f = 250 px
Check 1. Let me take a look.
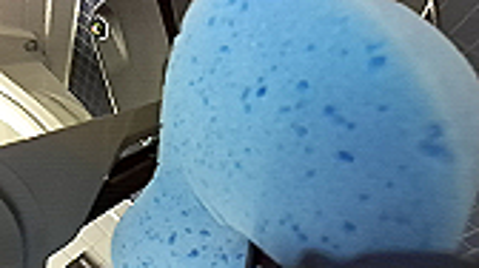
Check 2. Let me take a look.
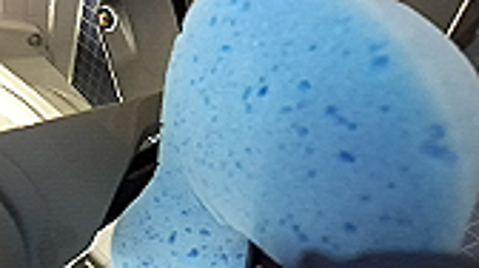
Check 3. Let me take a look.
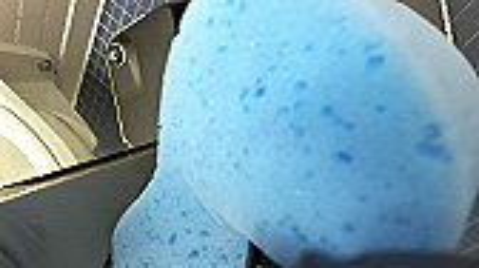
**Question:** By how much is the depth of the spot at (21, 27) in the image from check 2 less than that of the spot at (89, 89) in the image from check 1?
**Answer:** 22.1 cm

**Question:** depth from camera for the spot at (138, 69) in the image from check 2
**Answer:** ~56.5 cm

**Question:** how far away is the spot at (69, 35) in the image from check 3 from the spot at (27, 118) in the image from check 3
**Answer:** ~46.3 cm

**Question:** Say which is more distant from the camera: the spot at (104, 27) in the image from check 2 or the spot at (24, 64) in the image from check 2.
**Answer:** the spot at (24, 64) in the image from check 2

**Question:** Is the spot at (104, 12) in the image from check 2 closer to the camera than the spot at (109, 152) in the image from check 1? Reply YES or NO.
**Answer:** NO

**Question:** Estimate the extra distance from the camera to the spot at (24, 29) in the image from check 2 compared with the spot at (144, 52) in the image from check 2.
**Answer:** ~27.0 cm

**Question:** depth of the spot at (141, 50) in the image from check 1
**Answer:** ~55.4 cm

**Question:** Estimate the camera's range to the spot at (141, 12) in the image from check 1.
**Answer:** ~52.9 cm

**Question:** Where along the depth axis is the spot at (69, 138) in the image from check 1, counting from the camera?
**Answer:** ~17.0 cm

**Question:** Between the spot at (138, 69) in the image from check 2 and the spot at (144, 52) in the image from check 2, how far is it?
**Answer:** ~4.3 cm

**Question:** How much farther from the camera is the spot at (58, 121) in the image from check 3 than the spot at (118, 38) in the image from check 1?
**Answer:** 14.8 cm

